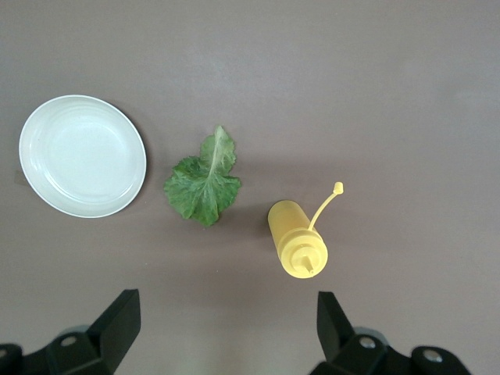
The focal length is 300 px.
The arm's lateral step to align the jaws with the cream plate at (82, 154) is 26.8 centimeters to the left.
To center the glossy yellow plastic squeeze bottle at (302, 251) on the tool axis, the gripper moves 7.7 centimeters to the right and 4.5 centimeters down.
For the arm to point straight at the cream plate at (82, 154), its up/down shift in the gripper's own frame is 7.8 centimeters up.
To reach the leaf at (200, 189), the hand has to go left.
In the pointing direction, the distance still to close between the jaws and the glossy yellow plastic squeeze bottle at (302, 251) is 21.2 centimeters.
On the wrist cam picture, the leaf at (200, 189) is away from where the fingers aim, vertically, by 1.8 centimeters up.
